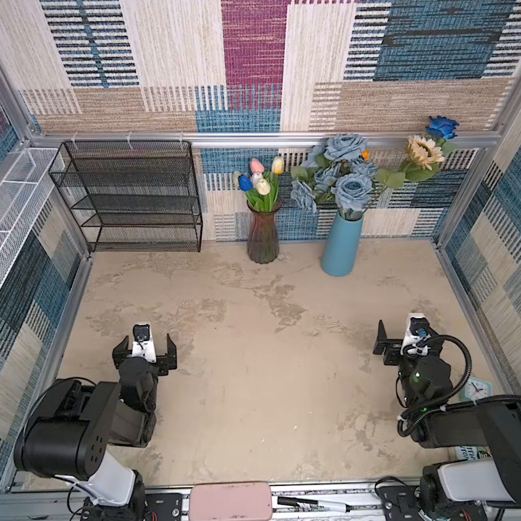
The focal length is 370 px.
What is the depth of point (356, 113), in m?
0.950
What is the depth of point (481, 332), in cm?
108.1
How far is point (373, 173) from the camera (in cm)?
90.2
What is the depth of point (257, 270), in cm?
117.0
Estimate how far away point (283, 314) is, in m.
1.059
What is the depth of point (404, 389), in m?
0.759
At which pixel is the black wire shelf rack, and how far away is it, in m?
(144, 195), 1.131 m
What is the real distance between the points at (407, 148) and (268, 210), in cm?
37.4
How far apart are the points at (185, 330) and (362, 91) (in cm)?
76.2
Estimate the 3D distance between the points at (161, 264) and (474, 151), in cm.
97.6
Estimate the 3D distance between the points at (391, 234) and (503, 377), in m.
0.544
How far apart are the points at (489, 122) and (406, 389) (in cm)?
74.0
